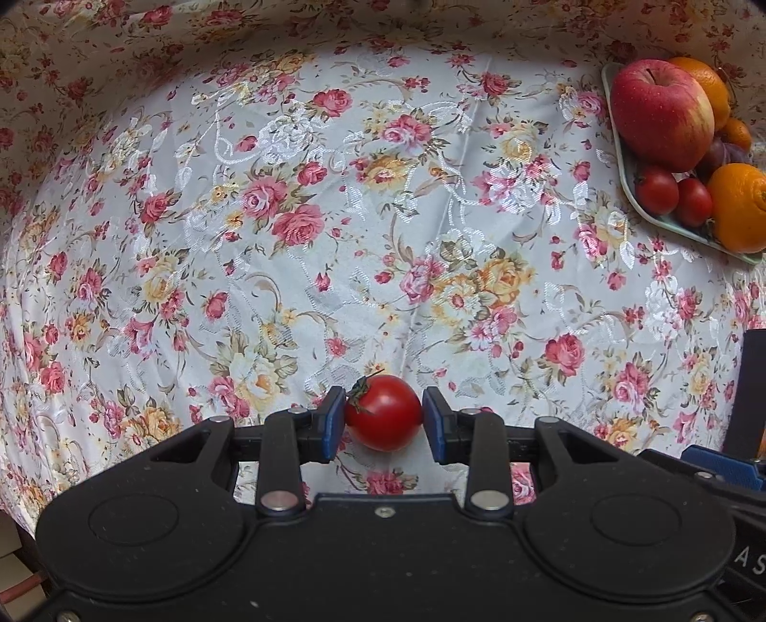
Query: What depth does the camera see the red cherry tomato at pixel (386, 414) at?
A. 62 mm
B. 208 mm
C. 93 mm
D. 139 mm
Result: D. 139 mm
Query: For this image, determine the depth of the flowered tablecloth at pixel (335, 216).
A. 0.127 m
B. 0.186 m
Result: B. 0.186 m
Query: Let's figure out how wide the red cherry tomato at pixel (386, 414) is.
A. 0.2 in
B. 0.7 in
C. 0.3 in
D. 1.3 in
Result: D. 1.3 in
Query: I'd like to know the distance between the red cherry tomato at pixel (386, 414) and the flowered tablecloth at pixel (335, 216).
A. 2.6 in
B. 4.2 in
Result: B. 4.2 in
